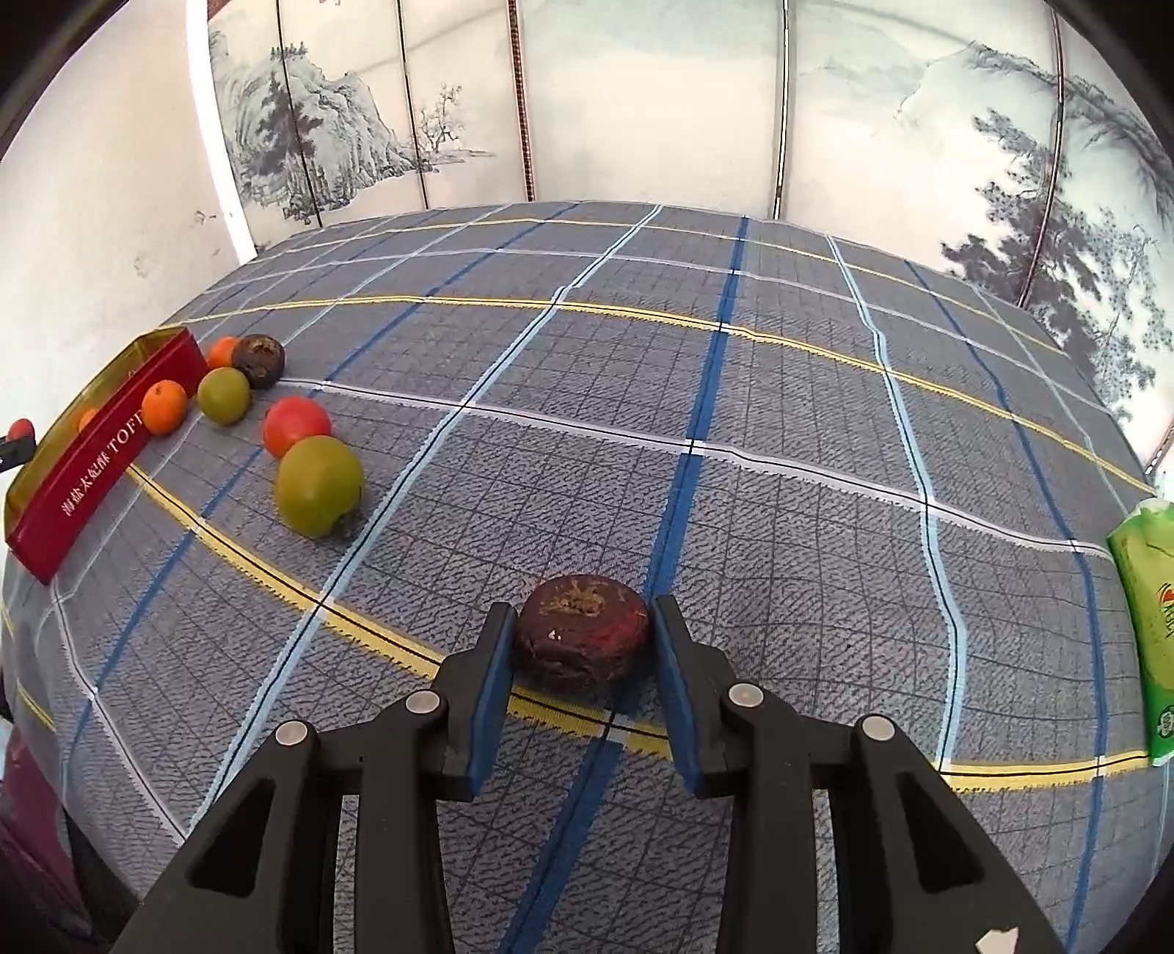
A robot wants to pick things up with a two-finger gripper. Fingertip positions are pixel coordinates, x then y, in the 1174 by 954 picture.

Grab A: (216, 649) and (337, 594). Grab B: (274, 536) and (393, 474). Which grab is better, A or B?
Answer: B

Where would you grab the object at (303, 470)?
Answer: [[273, 552], [392, 464]]

